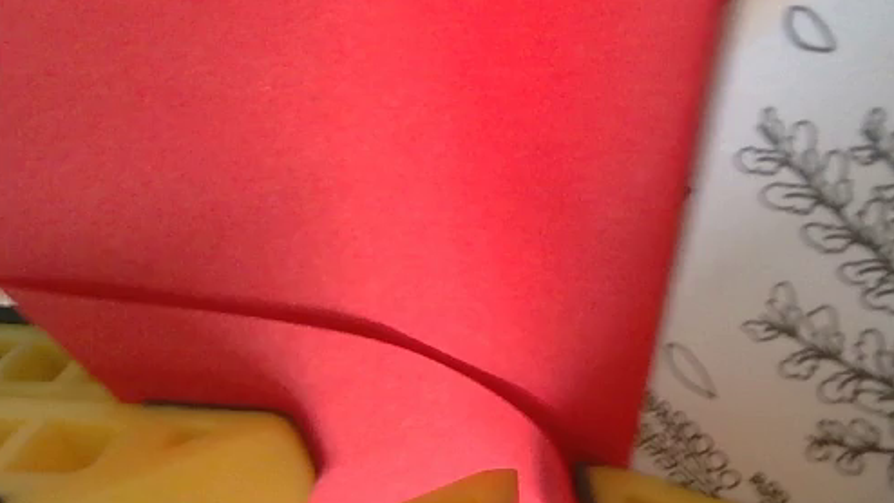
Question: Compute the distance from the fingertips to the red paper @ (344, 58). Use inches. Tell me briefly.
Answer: About 2.4 in straight-line.

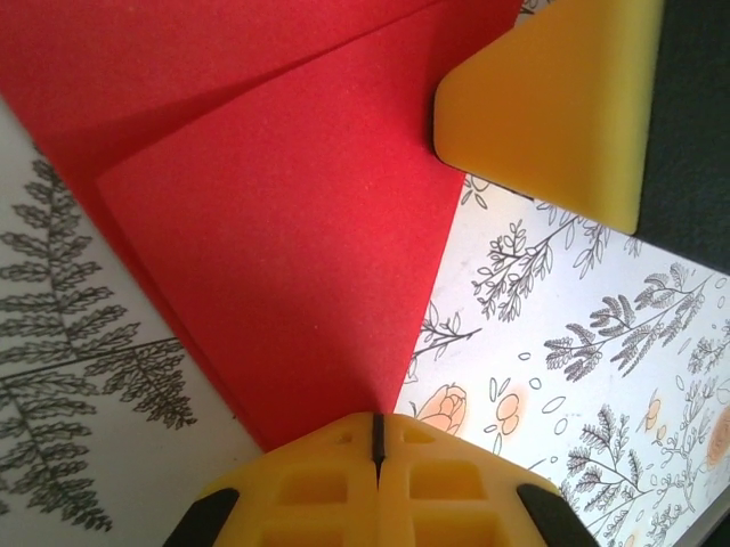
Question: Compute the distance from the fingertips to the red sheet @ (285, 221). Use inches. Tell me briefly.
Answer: About 2.0 in straight-line.

